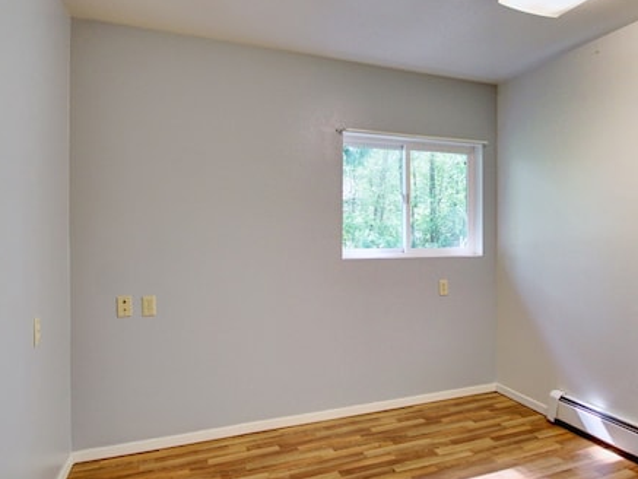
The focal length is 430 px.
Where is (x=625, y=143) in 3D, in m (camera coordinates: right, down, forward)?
(1.79, -0.56, 2.32)

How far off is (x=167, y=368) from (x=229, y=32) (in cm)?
203

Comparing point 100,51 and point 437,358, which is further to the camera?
point 437,358

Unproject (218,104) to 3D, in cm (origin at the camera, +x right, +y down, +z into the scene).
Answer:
(-61, -84, 271)

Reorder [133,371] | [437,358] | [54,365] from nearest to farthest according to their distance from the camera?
[54,365] < [133,371] < [437,358]

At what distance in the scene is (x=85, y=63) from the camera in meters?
2.50

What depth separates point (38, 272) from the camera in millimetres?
1942

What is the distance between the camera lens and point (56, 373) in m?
2.24

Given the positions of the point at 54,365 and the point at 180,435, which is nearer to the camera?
the point at 54,365

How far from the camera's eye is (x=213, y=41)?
8.82ft

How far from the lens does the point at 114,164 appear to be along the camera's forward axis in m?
2.55

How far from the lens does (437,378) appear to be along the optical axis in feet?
10.6

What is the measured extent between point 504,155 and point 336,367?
209cm

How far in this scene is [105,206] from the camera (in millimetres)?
2544

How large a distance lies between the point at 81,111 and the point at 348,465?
246cm

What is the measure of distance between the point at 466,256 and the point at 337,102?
5.07ft

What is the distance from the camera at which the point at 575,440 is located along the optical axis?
8.31 feet

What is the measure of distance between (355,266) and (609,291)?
160 centimetres

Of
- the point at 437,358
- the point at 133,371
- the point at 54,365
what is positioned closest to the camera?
the point at 54,365

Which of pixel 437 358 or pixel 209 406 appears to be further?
pixel 437 358

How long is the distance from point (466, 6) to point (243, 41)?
1.35m

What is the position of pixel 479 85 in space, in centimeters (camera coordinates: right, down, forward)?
(130, -124, 330)

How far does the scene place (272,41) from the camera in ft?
8.75
